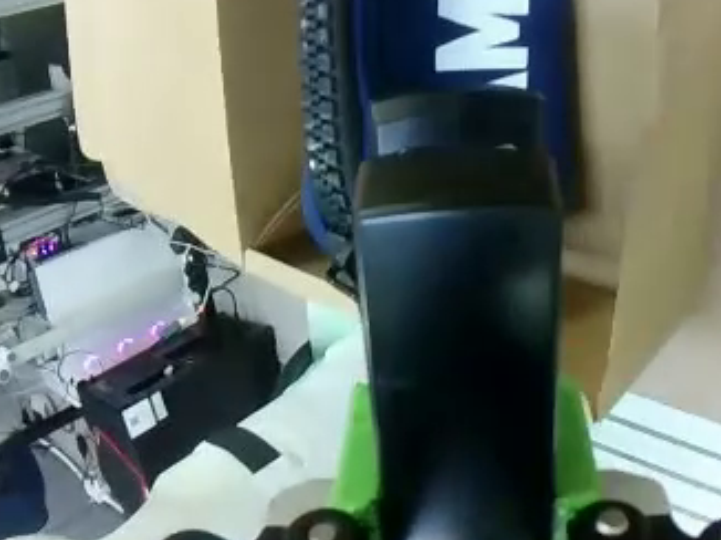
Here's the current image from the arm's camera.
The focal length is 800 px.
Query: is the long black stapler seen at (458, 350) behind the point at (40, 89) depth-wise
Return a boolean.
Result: False
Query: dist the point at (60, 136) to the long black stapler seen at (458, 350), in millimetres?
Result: About 2092 millimetres.
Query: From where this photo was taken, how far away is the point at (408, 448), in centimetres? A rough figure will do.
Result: About 11 centimetres.
